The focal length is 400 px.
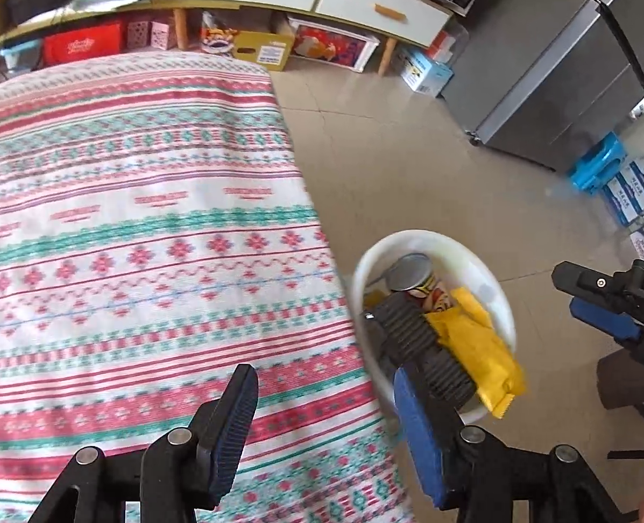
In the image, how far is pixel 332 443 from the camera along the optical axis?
192mm

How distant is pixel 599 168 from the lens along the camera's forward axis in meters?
1.529

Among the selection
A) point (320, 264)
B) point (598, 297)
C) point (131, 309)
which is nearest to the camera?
point (598, 297)

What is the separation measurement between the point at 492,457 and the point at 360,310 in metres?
0.203

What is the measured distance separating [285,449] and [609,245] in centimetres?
225.2

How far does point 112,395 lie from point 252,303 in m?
0.110

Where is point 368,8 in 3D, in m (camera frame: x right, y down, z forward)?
(0.145, -0.844, 0.873)

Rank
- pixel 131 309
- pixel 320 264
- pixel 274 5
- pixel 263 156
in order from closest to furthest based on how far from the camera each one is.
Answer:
pixel 131 309 < pixel 320 264 < pixel 263 156 < pixel 274 5

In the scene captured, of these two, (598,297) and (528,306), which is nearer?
(598,297)

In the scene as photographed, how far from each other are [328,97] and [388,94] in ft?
0.973

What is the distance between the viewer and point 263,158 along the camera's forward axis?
29.5 cm

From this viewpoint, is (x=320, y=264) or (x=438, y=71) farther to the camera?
(x=438, y=71)

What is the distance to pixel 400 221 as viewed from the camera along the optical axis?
791mm

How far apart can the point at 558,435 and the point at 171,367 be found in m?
1.005

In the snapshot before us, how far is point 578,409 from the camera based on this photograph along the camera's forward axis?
2.493ft

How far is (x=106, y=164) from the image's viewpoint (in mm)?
229

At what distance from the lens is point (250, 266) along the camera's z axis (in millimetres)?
233

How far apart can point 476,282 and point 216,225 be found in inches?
10.73

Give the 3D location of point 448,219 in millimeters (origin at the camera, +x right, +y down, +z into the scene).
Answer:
(345, -120, 874)

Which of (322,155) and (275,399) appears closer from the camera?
(275,399)

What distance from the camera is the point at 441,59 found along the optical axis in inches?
45.17

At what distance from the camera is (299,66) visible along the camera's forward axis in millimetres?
1018

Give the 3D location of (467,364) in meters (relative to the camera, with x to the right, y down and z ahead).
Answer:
(0.126, 0.087, 0.260)
